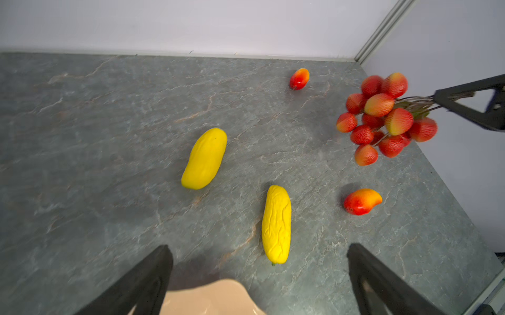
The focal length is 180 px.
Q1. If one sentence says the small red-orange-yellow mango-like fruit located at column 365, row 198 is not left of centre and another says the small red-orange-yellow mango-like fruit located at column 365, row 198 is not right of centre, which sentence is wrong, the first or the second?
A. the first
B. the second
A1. B.

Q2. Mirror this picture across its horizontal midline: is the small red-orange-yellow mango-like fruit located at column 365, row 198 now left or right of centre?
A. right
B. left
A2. A.

